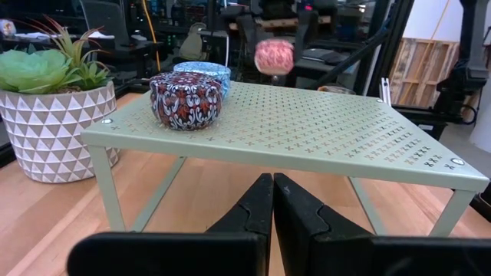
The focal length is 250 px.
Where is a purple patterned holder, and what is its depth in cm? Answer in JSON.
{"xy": [186, 91], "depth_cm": 18.2}
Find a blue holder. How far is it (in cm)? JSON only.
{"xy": [215, 70], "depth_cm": 25.0}
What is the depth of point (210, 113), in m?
0.198
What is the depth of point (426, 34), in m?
2.388
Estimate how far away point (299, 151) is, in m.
0.192
